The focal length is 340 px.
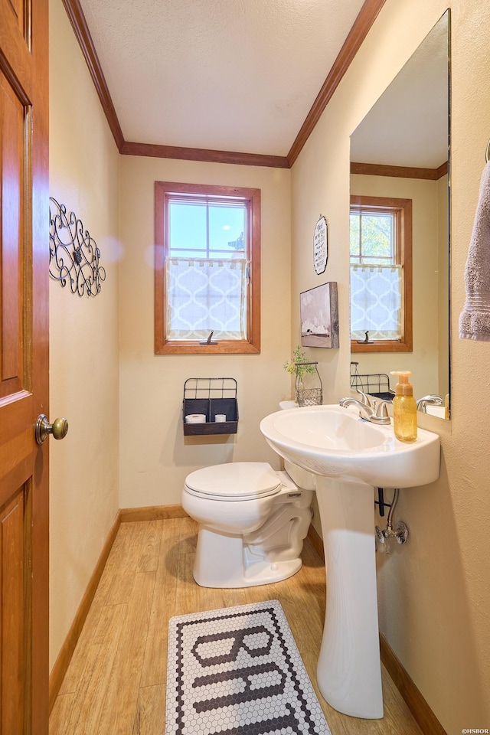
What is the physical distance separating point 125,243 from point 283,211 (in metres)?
1.13

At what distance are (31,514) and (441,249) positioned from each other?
1.27 metres

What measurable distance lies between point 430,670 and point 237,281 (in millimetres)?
2185

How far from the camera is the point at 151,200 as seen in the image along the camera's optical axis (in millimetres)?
2316

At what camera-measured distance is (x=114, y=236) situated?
6.98ft

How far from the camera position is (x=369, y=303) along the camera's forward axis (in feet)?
4.68

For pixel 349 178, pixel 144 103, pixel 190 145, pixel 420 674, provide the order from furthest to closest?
pixel 190 145
pixel 144 103
pixel 349 178
pixel 420 674

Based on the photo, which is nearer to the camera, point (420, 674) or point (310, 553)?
point (420, 674)

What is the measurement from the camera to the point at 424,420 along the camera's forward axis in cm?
109

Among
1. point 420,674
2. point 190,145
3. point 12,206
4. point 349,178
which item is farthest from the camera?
point 190,145

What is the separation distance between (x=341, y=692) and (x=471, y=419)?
100cm

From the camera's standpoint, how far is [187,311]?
2.42 metres

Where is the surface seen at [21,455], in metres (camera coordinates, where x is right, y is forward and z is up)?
(-0.46, 0.70, -0.18)

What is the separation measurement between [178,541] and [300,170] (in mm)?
2490

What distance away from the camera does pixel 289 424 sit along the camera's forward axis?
1365 mm

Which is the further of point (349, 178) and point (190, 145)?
point (190, 145)

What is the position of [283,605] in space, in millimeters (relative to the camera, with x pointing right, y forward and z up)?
(179, 1583, -1104)

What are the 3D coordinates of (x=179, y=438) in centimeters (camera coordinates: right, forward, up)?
(-46, 240, -50)

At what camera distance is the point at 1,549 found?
629 millimetres

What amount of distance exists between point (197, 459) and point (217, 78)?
87.4 inches

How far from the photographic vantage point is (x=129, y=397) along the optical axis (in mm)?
2334

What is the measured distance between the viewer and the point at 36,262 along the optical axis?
0.76 meters

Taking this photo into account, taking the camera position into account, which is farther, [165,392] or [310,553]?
[165,392]
